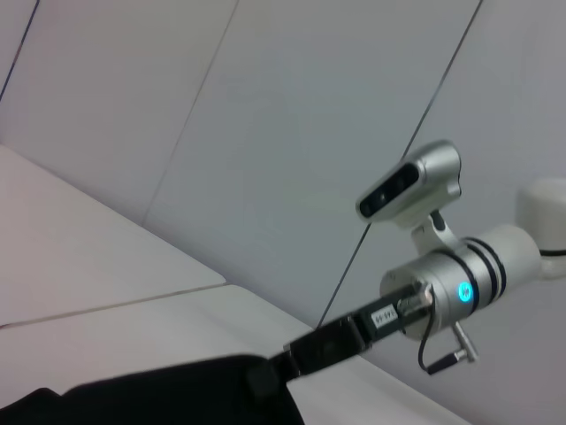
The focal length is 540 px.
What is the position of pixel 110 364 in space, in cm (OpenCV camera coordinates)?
(-15.2, 13.6, 49.6)

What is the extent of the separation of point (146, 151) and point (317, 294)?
15.72 inches

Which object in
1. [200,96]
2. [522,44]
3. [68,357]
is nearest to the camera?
[68,357]

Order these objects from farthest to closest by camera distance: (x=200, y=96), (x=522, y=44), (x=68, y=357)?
(x=200, y=96) → (x=522, y=44) → (x=68, y=357)

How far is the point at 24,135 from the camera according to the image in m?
1.051

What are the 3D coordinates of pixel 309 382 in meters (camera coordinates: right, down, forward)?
(0.040, 0.203, 0.659)

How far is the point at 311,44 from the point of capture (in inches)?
34.29

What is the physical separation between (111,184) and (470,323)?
659 millimetres

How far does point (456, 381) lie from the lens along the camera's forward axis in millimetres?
815

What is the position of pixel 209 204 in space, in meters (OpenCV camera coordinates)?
(-0.118, -0.018, 0.940)

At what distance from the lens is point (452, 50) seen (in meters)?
0.807

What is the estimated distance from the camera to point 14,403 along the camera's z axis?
38.8cm

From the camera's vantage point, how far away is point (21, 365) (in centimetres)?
43.6

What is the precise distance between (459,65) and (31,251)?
0.642 metres

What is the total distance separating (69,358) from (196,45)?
0.621 m

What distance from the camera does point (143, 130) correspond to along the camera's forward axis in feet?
3.195

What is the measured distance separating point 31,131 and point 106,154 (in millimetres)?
172

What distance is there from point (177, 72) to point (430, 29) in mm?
426

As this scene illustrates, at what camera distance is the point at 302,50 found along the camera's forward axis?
2.874 feet

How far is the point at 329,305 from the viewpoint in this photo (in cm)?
87.7

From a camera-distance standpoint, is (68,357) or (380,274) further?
(380,274)

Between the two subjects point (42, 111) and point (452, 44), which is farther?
point (42, 111)

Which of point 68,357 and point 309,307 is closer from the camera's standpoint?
point 68,357
